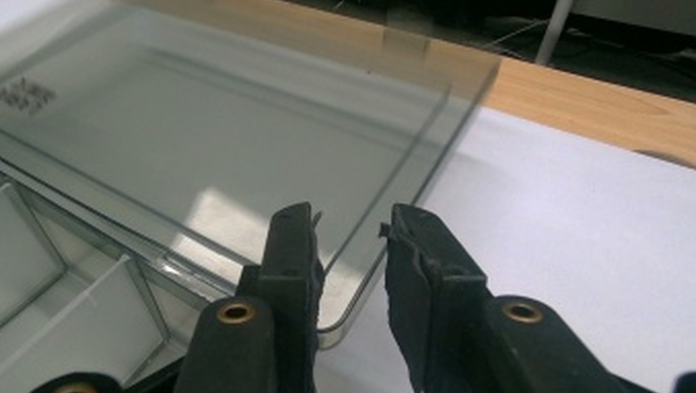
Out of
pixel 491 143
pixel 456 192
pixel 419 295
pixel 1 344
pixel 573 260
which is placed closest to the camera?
pixel 419 295

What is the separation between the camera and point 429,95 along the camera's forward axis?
0.777 ft

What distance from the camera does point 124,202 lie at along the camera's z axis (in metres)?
0.171

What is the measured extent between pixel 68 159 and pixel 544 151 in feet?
0.696

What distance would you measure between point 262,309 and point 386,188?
0.126m

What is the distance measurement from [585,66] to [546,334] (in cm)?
188.4

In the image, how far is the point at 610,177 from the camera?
0.657ft

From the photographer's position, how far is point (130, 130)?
204 millimetres

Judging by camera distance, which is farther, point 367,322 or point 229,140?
point 229,140

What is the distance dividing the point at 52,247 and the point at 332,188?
10.3 centimetres

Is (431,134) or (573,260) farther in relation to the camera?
(431,134)

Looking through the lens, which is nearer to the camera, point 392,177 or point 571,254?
point 571,254

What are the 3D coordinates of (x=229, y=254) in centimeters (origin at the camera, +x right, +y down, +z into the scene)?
(-4.2, 2.1, 15.6)

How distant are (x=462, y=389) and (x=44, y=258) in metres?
0.133

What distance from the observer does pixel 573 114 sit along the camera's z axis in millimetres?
269

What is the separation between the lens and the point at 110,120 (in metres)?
0.208

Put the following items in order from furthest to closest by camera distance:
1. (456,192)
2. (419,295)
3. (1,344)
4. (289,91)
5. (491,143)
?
(289,91) > (491,143) > (456,192) > (1,344) > (419,295)

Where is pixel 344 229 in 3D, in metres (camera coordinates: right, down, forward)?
(-0.001, 0.013, 0.170)

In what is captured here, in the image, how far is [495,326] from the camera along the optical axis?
2.57 inches

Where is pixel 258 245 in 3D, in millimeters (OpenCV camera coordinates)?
(-32, 18, 159)

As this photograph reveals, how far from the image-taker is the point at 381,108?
0.227 meters

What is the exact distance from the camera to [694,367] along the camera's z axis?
0.141 m
